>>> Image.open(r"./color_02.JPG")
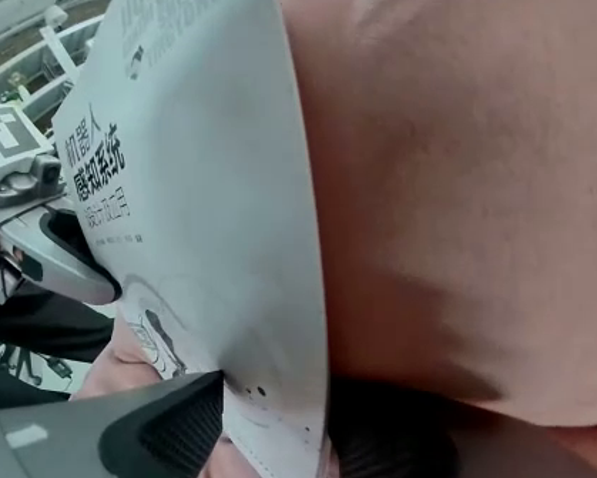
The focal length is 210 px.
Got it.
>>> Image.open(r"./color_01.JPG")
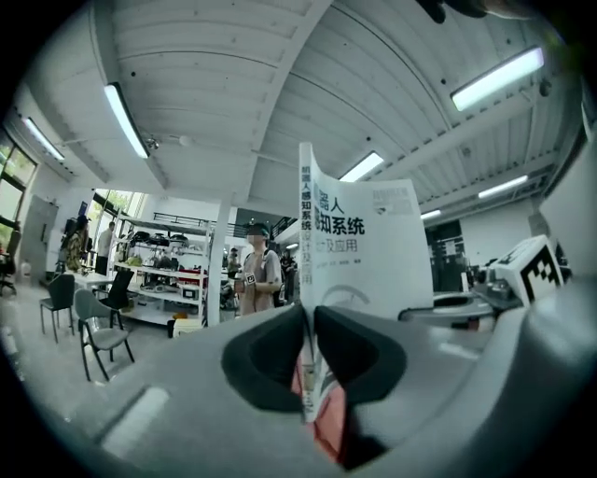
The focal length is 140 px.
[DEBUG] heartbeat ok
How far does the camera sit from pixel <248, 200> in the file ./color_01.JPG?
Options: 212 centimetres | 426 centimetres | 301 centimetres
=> 301 centimetres
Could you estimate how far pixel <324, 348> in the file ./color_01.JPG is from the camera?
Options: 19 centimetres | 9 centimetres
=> 9 centimetres
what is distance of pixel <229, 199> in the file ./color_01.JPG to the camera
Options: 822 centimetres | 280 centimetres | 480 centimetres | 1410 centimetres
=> 280 centimetres
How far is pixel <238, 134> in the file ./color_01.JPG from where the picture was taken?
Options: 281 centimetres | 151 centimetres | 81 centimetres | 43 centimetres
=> 151 centimetres
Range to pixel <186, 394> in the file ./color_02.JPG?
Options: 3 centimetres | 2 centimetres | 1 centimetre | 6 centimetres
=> 6 centimetres
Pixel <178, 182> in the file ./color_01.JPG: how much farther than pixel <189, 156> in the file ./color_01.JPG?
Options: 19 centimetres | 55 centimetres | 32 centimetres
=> 55 centimetres
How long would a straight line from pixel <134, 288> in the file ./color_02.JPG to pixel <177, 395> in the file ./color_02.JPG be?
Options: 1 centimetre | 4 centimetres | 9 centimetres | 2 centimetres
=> 9 centimetres
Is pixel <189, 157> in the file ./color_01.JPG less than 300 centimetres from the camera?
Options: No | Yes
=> Yes
